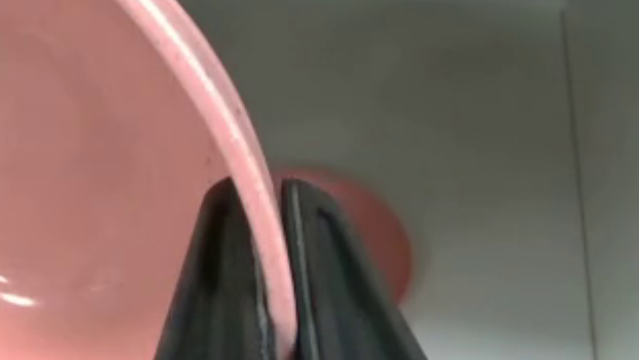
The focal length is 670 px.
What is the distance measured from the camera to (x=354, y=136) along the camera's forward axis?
53.8 centimetres

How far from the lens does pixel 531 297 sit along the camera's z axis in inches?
17.44

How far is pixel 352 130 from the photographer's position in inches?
21.34

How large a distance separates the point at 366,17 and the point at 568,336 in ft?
1.200

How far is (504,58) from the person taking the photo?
60.8 centimetres

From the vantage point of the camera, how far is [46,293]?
167mm

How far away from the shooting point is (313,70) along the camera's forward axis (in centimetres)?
60.5

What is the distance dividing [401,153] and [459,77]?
0.108 metres

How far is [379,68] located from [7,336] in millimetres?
478

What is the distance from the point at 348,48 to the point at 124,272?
49.6 centimetres

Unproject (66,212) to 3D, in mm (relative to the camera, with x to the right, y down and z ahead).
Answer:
(-63, 8, 159)

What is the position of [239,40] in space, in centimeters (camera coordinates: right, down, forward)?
(-7.7, -13.1, 63.3)

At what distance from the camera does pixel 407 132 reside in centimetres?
54.0

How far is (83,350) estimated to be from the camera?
0.163 meters

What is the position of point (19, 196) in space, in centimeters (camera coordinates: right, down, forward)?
(-7.6, 0.4, 16.0)

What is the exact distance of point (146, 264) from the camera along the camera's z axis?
0.507 ft
